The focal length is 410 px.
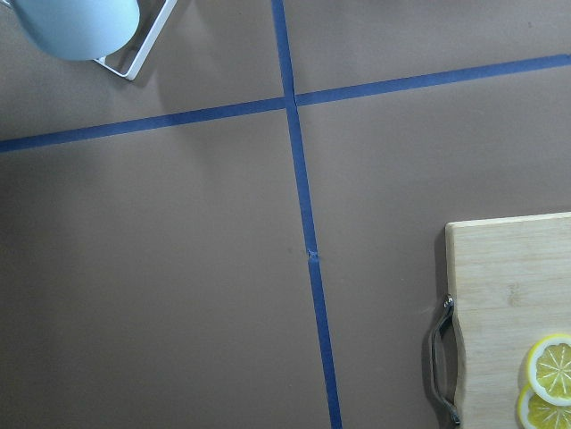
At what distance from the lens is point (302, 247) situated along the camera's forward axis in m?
0.369

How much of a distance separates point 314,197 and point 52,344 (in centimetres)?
28.0

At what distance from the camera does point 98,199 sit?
373 mm

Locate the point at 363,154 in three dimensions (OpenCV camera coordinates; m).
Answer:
(0.067, -0.054, 0.360)

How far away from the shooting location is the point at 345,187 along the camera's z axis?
0.363 m

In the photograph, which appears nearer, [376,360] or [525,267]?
[525,267]

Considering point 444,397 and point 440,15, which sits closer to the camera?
point 440,15

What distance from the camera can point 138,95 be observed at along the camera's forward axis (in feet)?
1.192

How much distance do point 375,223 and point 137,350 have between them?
0.807 feet

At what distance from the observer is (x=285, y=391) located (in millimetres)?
381

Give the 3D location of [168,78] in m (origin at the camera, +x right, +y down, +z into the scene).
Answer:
(-0.102, -0.121, 0.361)

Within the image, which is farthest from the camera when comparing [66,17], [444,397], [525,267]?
[444,397]

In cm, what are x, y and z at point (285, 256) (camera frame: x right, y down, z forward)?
(-0.1, 3.6, 37.0)

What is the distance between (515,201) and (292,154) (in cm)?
19.6

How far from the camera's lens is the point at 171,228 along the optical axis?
37.2cm

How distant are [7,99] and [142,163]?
13.4 cm

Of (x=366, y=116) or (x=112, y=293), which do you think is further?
(x=112, y=293)

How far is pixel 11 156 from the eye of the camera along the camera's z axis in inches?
14.69

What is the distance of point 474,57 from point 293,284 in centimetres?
24.8

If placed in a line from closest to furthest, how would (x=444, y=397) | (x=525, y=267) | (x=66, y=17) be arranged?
(x=66, y=17), (x=525, y=267), (x=444, y=397)

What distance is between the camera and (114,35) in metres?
0.264

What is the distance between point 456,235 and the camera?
34.9 centimetres

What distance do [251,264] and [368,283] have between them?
0.346ft
